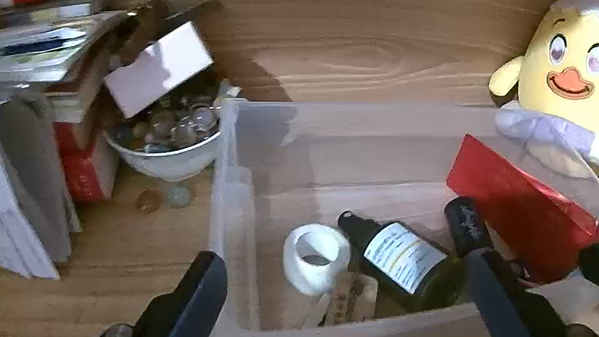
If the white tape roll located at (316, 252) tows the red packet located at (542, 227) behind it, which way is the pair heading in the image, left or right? left
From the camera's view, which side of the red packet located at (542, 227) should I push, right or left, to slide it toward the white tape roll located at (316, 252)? right
